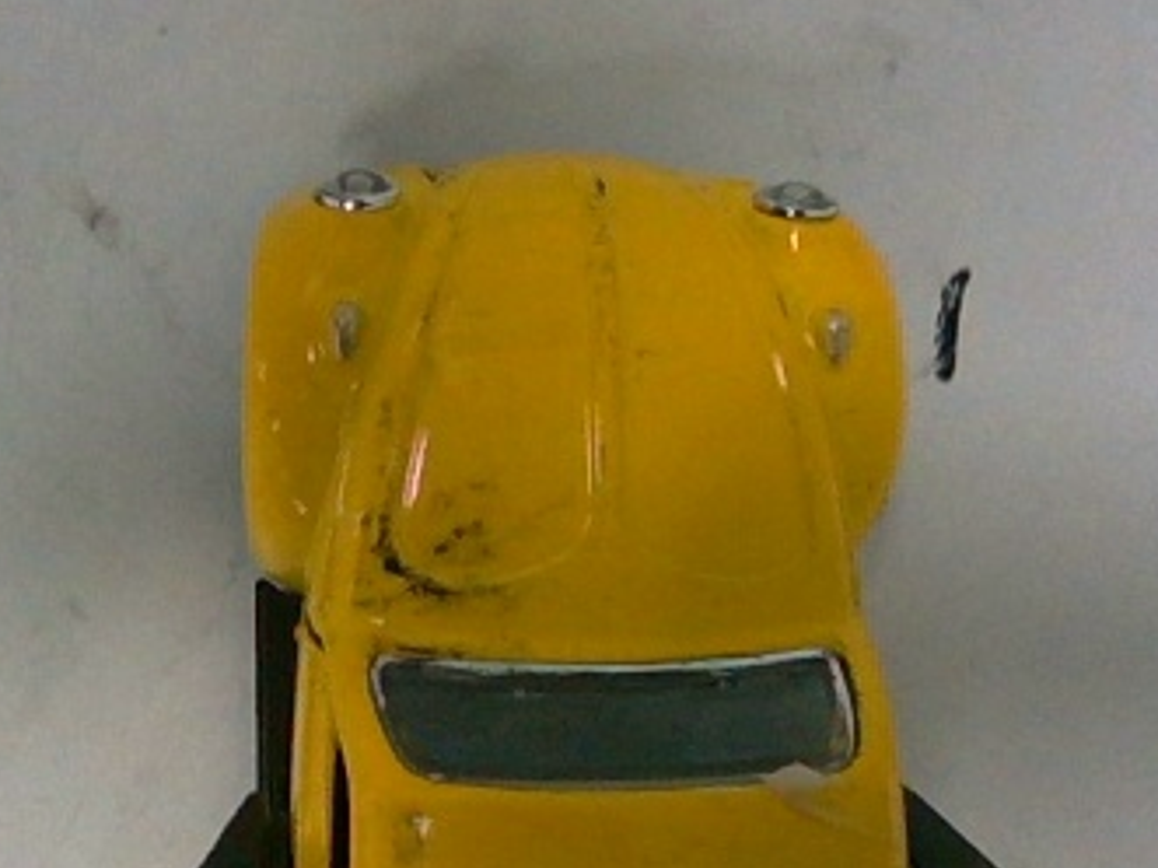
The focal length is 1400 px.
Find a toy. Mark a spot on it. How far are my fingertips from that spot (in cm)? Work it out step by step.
Where the fingertips would meet: at (502, 827), depth ≈ 10.0 cm
Toy: at (585, 708), depth ≈ 8.1 cm
Ahead = object depth − fingertip depth = 8.1 − 10.0 = -1.9 cm
Right of the fingertips ≈ 0.3 cm
Down from the fingertips ≈ -1.1 cm
Straight-line distance = √(ahead² + right² + down²) = √((-1.9)² + 0.3² + (-1.1)²) = 2.2 cm
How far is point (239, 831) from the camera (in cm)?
9.4
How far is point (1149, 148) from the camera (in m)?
0.12
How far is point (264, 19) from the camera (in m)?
0.11
